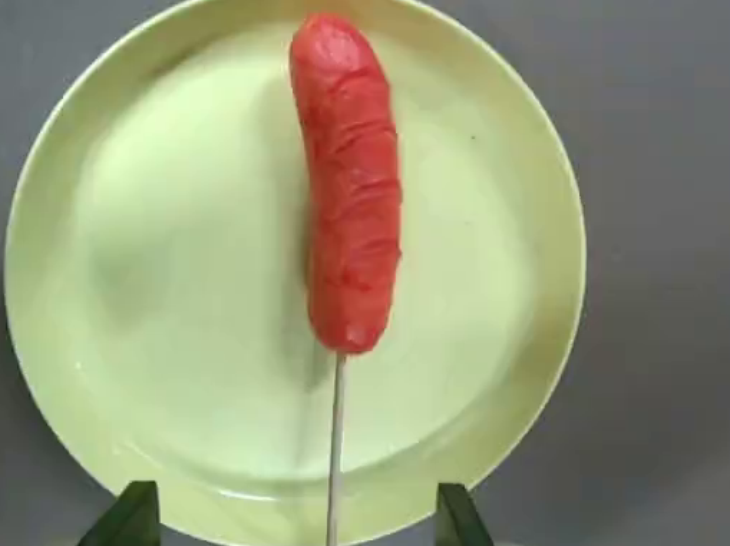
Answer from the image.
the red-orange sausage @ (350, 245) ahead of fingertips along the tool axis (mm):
16
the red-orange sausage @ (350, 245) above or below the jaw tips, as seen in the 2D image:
above
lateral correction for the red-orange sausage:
right
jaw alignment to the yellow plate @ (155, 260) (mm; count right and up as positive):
(-49, 68)
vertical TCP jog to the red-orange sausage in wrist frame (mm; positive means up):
72
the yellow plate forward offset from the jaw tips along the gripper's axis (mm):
32
